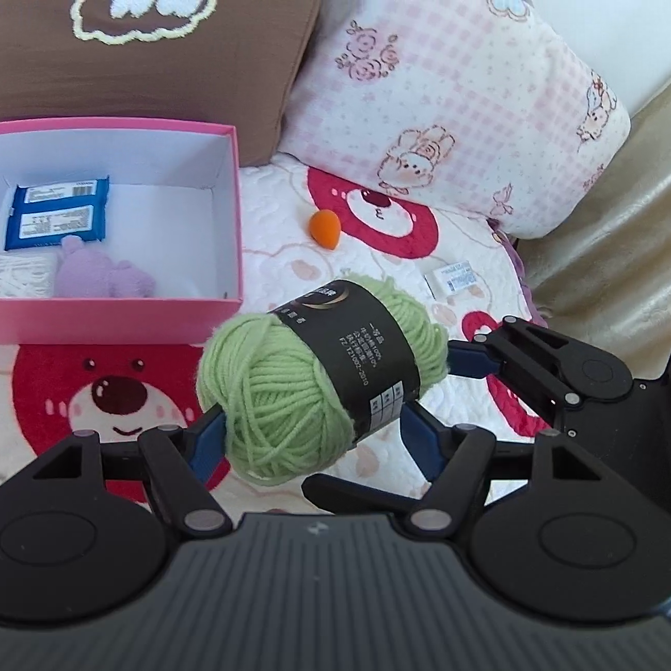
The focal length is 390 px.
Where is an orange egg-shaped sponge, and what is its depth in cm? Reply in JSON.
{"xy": [324, 224], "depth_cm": 47.3}
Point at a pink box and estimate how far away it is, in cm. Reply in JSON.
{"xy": [172, 210], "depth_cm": 42.0}
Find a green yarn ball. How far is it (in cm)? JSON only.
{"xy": [290, 427], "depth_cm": 13.1}
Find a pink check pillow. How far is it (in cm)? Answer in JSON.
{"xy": [436, 103], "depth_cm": 44.8}
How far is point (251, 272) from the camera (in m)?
0.44
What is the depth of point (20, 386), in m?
0.28
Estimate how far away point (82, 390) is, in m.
0.31
